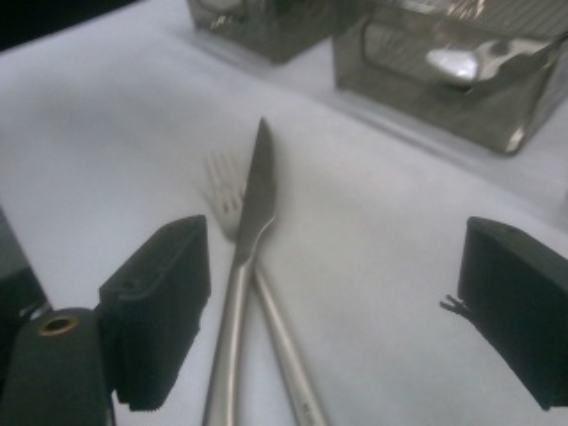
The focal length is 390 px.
Of pixel (0, 102) and pixel (118, 368), the more distant from the viewpoint is pixel (0, 102).
Pixel (157, 281) is at a depth of 7cm.
Of pixel (473, 36) and pixel (350, 71), the one nearer the lens is pixel (473, 36).
The z-distance from the camera to pixel (256, 210) is 22cm.
As the crow flies, pixel (0, 102) to pixel (350, 71) is 33cm.
The camera is separated from pixel (93, 43) by 43cm.
